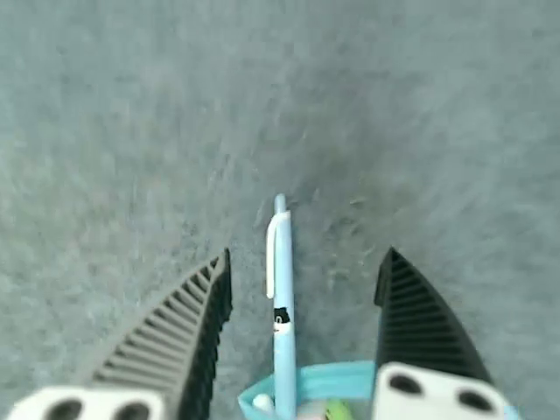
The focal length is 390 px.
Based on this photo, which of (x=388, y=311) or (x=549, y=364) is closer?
(x=388, y=311)

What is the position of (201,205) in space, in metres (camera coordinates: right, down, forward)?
(-0.040, -0.005, 0.209)

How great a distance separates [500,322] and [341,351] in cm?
9.0

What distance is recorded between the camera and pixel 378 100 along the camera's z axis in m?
0.222

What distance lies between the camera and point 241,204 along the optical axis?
0.691ft

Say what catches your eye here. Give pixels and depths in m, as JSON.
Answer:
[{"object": "light blue pen", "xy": [278, 263], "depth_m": 0.204}]

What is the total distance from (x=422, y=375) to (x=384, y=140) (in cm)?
16.3

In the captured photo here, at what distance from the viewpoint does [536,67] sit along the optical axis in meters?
0.232

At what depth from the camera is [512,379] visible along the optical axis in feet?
0.713

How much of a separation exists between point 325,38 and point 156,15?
3.66 inches

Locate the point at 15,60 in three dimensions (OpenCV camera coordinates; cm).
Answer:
(-13.7, -8.1, 20.7)

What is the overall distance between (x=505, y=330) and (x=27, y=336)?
251 mm

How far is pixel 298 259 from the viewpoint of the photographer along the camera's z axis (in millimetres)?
212

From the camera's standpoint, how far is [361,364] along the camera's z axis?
0.209 metres

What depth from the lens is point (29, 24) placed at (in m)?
0.209

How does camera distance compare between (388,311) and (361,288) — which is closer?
(388,311)

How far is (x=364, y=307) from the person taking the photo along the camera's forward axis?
21.2cm
